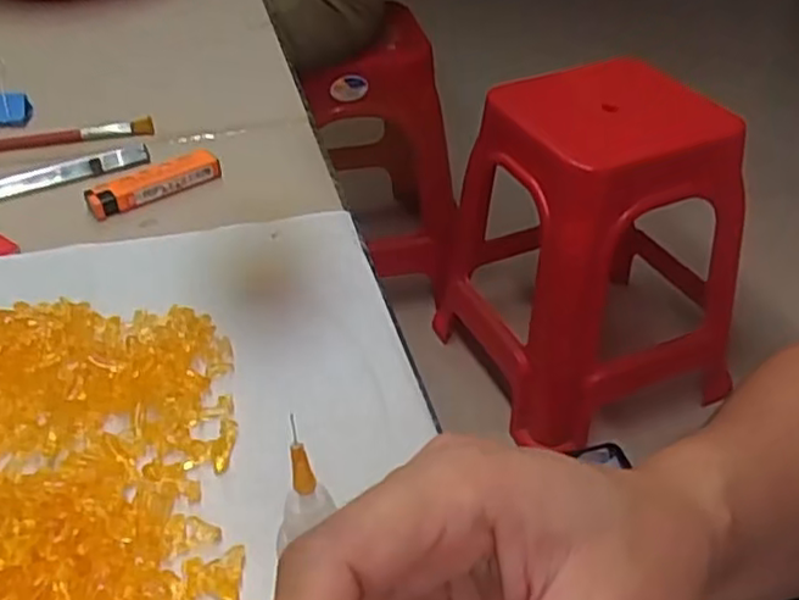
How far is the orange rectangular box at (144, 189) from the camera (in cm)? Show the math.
Edges: (88, 207), (218, 159)
Physical size ≈ 8.4 cm
Size in pixels = √((218 - 88)² + (207 - 159)²) = 139 px
Focal length ≈ 790 px
Distance from the camera = focal length × physical size / size in pixels = 790 × 8.4 / 139 = 47.7 cm
